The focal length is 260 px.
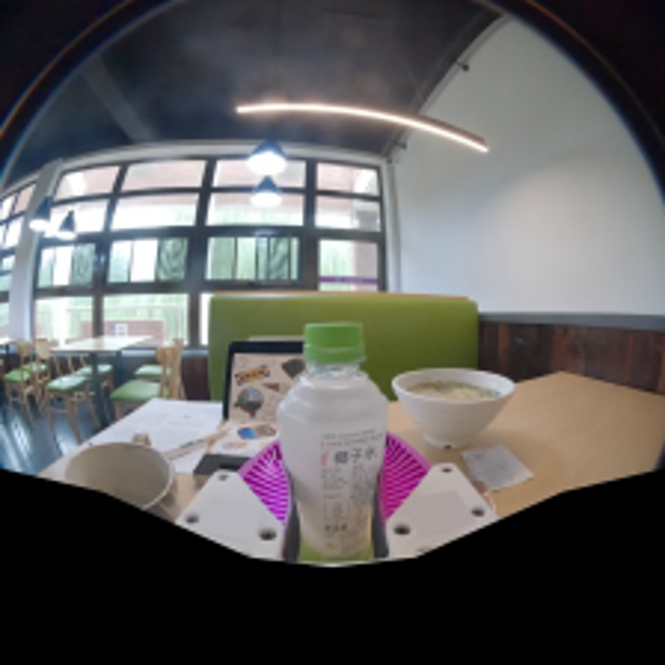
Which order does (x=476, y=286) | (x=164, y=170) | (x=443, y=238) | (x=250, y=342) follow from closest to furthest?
1. (x=250, y=342)
2. (x=476, y=286)
3. (x=443, y=238)
4. (x=164, y=170)

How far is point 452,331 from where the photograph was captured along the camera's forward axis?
1.20 metres

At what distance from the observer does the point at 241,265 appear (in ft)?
9.14

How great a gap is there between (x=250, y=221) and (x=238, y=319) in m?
2.22

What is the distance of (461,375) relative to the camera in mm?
434

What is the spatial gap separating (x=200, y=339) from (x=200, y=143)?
246.0cm

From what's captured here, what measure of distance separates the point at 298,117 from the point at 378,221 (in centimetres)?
173.4

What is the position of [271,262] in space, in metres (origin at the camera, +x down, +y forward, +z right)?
(-0.791, 2.865, -0.704)

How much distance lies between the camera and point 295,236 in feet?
9.57

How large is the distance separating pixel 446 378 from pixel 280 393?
0.32 m

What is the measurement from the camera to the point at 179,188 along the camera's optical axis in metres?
2.41

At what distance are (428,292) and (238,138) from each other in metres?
2.92

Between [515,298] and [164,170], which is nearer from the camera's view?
[515,298]

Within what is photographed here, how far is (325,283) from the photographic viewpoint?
304.7 centimetres

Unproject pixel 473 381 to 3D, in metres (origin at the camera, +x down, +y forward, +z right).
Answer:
(0.091, 0.418, 0.256)

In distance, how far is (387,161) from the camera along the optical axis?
2.86 m

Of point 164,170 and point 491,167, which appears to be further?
point 164,170

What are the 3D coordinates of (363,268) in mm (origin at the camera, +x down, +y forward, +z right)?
(-784, 3167, 384)

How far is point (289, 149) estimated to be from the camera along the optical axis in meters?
2.67

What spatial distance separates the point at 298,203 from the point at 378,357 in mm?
2536

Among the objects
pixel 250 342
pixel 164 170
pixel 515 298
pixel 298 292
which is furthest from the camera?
pixel 164 170

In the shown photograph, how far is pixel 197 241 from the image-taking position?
2601 mm

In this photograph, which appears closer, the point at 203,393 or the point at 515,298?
the point at 515,298
